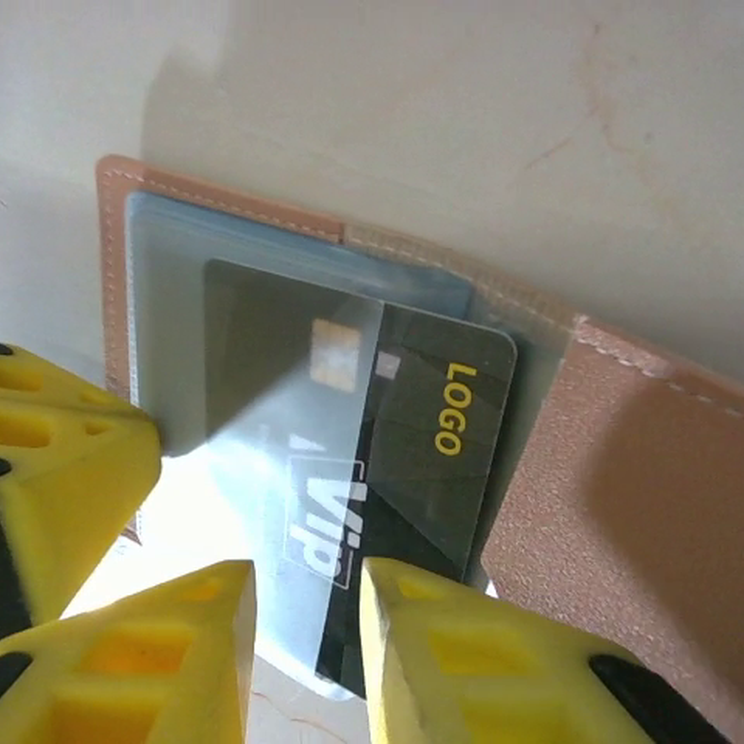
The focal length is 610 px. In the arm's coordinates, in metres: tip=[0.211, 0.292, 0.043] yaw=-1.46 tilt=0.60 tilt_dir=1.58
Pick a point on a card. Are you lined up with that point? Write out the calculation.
Card: at (428, 442)
Where the gripper would land, going straight down: (367, 528)
Offset right in the image ≈ 0.009 m
Offset up in the image ≈ 0.019 m
Image right, in the arm's axes = (cos(yaw), sin(yaw)) = (cos(-1.46), sin(-1.46)) = (0.111, -0.994)
Image up, in the arm's axes = (-sin(yaw), cos(yaw)) = (0.994, 0.111)
Move = offset right × image right + offset up × image up = 0.009 × (0.111, -0.994) + 0.019 × (0.994, 0.111) = (0.020, -0.007) m
Goal = tip + move = (0.211, 0.292) + (0.020, -0.007) = (0.231, 0.285) m
Length of the move = √(0.020² + (-0.007)²) = 0.021 m
Lined up (within 0.02 m)? 0.021 ≥ 0.02, so no
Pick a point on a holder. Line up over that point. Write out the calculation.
Holder: at (653, 496)
Where the gripper would land, going straight down: (367, 528)
Offset right in the image ≈ 0.041 m
Offset up in the image ≈ 0.021 m
Image right, in the arm's axes = (cos(yaw), sin(yaw)) = (cos(-1.46), sin(-1.46)) = (0.111, -0.994)
Image up, in the arm's axes = (-sin(yaw), cos(yaw)) = (0.994, 0.111)
Move = offset right × image right + offset up × image up = 0.041 × (0.111, -0.994) + 0.021 × (0.994, 0.111) = (0.025, -0.038) m
Goal = tip + move = (0.211, 0.292) + (0.025, -0.038) = (0.236, 0.254) m
Length of the move = √(0.025² + (-0.038)²) = 0.045 m
Lined up before the move (within 0.02 m)? 0.045 ≥ 0.02, so no
